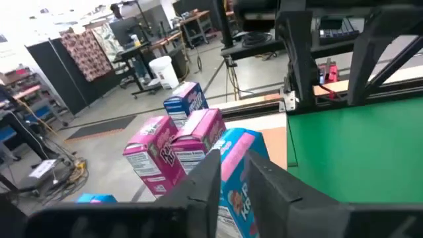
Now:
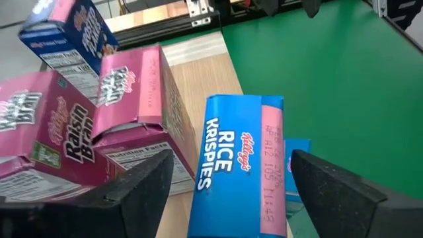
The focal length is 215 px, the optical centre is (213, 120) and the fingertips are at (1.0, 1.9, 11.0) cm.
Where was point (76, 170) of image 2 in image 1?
[162, 164]
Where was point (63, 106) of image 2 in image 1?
[167, 132]
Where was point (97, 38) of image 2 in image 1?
[198, 108]
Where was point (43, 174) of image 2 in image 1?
[149, 157]
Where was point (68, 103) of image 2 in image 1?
[170, 133]
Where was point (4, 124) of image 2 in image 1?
[144, 133]
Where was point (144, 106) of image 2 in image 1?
[196, 130]
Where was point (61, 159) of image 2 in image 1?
[157, 154]
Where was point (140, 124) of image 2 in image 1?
[192, 137]
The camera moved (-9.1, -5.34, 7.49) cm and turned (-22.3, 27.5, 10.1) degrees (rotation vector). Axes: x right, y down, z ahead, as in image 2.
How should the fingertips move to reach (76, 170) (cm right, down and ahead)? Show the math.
In image 1: (162, 164)
Lens distortion: small
With the camera's turn undone = (162, 164) rotated by (22.3, -27.5, -10.1) degrees = (32, 100)
Shift in y = 100 - 170 = -70 px
Pixels from centre = 100 - 120 = -20 px
Depth = (focal length · move down - pixels from centre · move ahead) / shift = (215 · (-5.34) - (-20) · 7.49) / (-70) = (-1148.1 - (-149.8)) / (-70) = -998.3 / (-70) = 14.3 cm
Right of the camera = (x - centre x) · depth / focal length = (76 - 213) · 14.3 / 215 = -9.1 cm
Down from the camera = (y - centre y) · depth / focal length = (170 - 120) · 14.3 / 215 = 3.3 cm
From the fingertips = (right, down, depth) - fingertips = (-9.1, 3.3, 14.3) - (1.0, 1.9, 11.0) = (-10.1, 1.4, 3.3) cm
Would closing now pinch that exact spot? no
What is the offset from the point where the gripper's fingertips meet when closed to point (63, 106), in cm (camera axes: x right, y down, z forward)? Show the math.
In image 1: (167, 132)
Lens distortion: small
With the camera's turn undone = (167, 132) rotated by (22.3, -27.5, -10.1) degrees = (23, 58)
Shift in y = 58 - 106 = -48 px
Pixels from centre = 58 - 120 = -62 px
Depth = (focal length · move down - pixels from centre · move ahead) / shift = (215 · (-5.34) - (-62) · 7.49) / (-48) = (-1148.1 - (-464.38)) / (-48) = -683.72 / (-48) = 14.2 cm
Right of the camera = (x - centre x) · depth / focal length = (63 - 213) · 14.2 / 215 = -9.9 cm
Down from the camera = (y - centre y) · depth / focal length = (106 - 120) · 14.2 / 215 = -0.9 cm
From the fingertips = (right, down, depth) - fingertips = (-9.9, -0.9, 14.2) - (1.0, 1.9, 11.0) = (-10.9, -2.8, 3.2) cm
Would closing now pinch that exact spot? no
